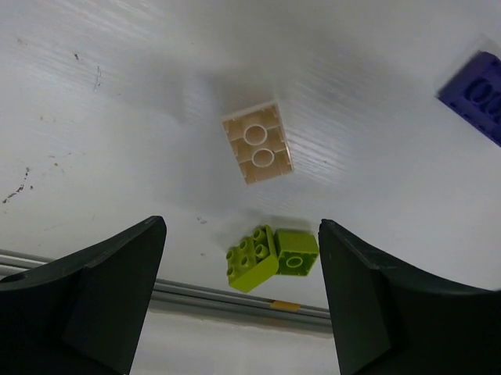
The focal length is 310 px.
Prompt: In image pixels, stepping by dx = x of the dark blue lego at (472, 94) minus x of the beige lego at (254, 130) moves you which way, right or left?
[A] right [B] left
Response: [A]

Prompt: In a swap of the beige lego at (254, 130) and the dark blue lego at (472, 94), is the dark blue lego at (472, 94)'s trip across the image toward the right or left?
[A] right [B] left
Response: [B]

